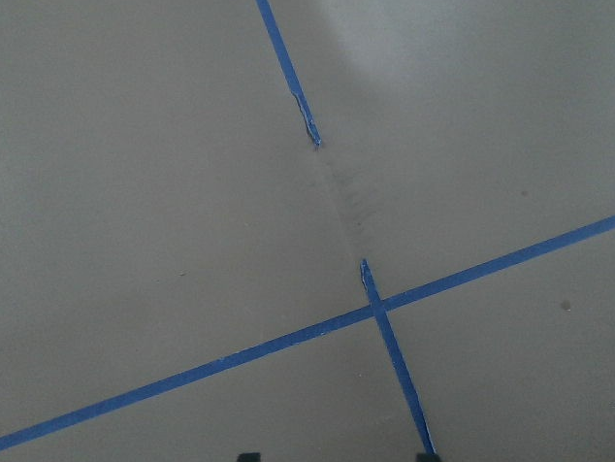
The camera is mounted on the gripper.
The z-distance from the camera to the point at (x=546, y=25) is 413 millimetres.
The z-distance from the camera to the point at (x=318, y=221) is 386 millimetres.
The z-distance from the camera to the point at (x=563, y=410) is 353 millimetres.
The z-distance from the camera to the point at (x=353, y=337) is 368 millimetres.
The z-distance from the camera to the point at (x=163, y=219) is 390 millimetres.
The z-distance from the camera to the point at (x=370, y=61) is 411 millimetres.
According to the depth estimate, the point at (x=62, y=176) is 400 millimetres from the camera.
